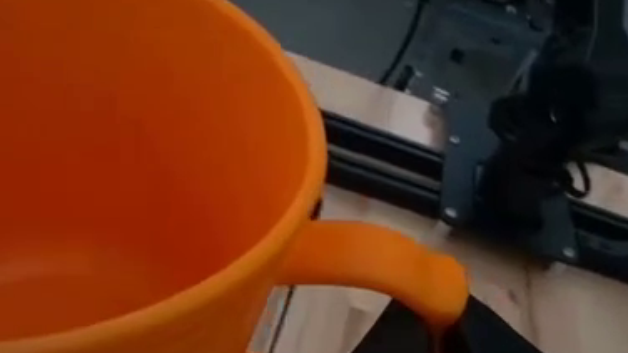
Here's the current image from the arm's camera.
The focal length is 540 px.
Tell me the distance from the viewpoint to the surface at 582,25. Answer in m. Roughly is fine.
Somewhere near 0.36 m.
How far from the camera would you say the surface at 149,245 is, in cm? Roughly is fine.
The depth is 15 cm.
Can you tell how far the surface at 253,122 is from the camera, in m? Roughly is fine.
Looks like 0.12 m.
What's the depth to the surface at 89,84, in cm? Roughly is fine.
Looks like 13 cm.
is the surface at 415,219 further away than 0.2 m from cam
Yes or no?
Yes.
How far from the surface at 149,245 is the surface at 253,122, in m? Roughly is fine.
My estimate is 0.05 m.
